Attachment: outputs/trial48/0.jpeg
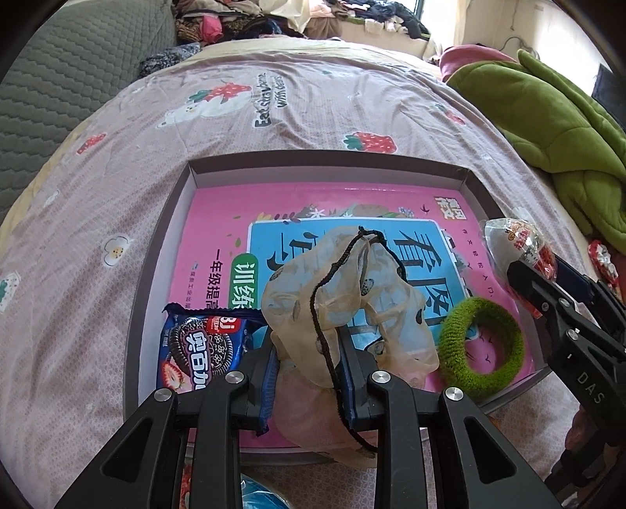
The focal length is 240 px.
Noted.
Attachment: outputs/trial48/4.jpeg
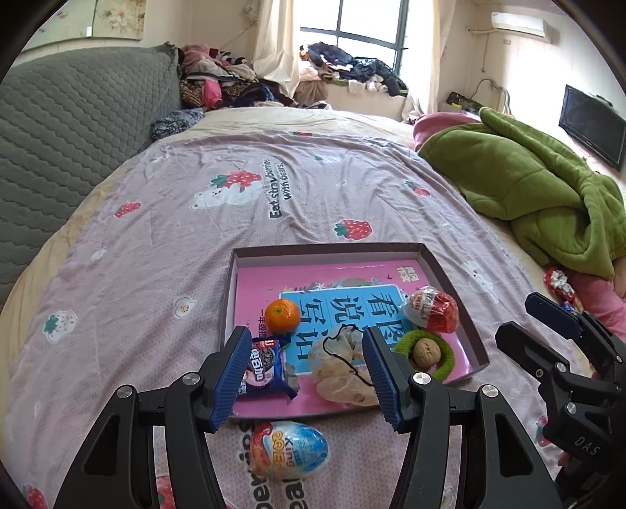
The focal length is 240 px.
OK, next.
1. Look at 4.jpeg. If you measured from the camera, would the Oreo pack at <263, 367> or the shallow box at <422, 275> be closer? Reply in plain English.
The Oreo pack, by the look of it.
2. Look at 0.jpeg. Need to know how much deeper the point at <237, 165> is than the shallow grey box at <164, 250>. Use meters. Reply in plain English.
My estimate is 0.048 m.
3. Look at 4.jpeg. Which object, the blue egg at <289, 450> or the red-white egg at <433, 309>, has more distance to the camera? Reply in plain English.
The red-white egg is further.
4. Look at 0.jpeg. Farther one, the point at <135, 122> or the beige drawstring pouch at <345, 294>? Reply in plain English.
The point at <135, 122>.
